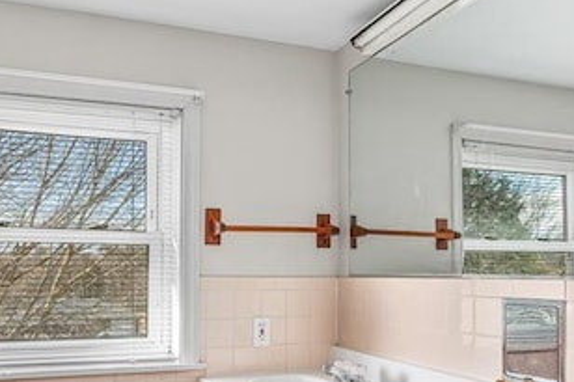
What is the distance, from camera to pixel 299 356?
2.26 metres

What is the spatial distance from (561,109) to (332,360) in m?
1.29

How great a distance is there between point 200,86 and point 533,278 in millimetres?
1377

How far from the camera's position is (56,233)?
2.01 m

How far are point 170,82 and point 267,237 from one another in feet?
2.27

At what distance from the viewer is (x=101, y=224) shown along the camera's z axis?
6.86ft

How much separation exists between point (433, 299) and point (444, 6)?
90cm

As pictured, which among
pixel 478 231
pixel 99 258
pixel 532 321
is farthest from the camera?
pixel 99 258

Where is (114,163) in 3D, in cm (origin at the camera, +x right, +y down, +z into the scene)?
(-66, -10, 216)

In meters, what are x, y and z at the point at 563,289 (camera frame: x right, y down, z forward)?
(0.66, 0.24, 1.40)

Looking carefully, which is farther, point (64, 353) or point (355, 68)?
point (355, 68)

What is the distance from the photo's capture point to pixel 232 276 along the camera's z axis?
85.9 inches

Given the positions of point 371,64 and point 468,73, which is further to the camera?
point 371,64

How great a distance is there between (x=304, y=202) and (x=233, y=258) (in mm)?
386

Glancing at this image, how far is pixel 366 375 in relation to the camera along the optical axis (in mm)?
1956

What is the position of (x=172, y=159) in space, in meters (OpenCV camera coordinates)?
(-0.44, -0.11, 2.21)

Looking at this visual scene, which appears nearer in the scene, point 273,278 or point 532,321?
point 532,321

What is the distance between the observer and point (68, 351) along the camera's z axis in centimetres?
198

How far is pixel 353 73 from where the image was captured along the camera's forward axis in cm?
242

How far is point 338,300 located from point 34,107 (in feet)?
4.52

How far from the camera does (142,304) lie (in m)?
2.13

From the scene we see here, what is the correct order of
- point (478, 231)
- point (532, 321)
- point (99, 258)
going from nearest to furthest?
1. point (532, 321)
2. point (478, 231)
3. point (99, 258)

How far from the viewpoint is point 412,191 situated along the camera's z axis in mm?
2051
